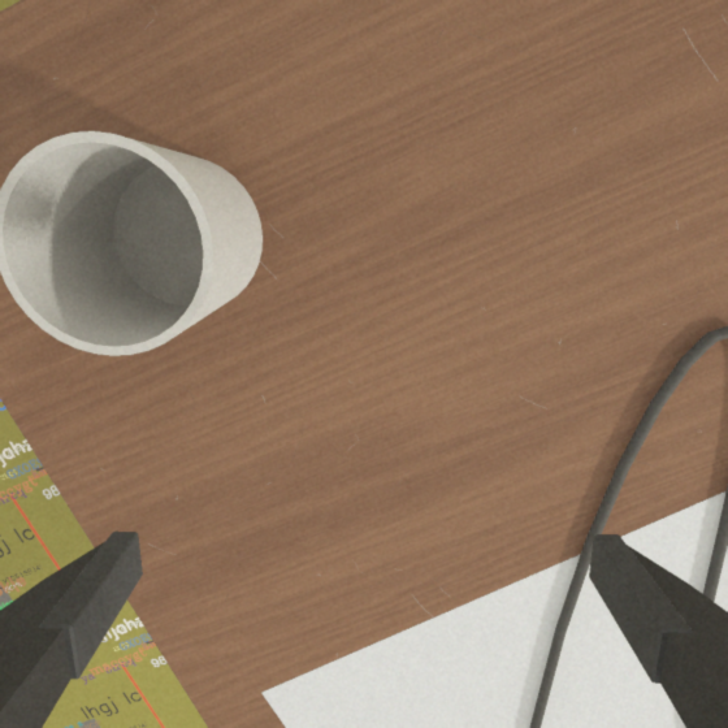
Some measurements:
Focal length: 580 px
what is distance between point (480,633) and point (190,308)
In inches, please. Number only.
9.3
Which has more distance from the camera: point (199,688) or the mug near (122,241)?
point (199,688)
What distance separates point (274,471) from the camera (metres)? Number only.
0.287
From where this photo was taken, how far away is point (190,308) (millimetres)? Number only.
182
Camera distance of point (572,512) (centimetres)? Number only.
29.1
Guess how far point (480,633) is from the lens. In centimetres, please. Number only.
31.0
